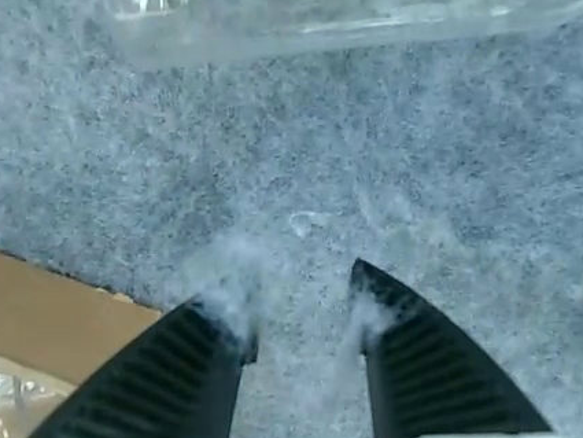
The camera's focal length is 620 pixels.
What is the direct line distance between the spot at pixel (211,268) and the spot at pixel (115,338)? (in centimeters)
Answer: The spot at pixel (115,338) lies at a distance from the spot at pixel (211,268) of about 3.1 centimetres.
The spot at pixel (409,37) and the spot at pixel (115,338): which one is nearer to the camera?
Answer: Comparing how far the spot at pixel (409,37) and the spot at pixel (115,338) are from the camera, the nearer is the spot at pixel (409,37).
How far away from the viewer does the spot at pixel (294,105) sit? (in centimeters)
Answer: From the lens, the spot at pixel (294,105) is about 14.9 centimetres away.
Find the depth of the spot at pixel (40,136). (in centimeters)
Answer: The distance from the camera to the spot at pixel (40,136) comes out to 15.6 centimetres.
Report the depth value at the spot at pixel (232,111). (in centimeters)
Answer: The spot at pixel (232,111) is at a depth of 15.1 centimetres.
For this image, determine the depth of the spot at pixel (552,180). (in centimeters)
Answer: From the viewpoint of this photo, the spot at pixel (552,180) is 15.7 centimetres away.
